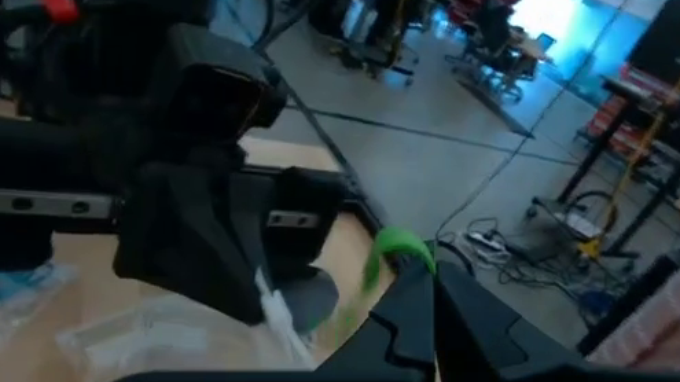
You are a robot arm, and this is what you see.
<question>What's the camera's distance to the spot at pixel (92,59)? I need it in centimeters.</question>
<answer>26.0 cm</answer>
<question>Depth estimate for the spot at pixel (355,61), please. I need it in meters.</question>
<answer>4.263 m</answer>
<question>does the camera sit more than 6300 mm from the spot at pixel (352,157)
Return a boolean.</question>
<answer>false</answer>
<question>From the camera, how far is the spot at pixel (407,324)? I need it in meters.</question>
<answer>0.070 m</answer>
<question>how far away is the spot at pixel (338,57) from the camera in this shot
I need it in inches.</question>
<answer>167.7 in</answer>
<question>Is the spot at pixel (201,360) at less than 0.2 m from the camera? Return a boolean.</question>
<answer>false</answer>
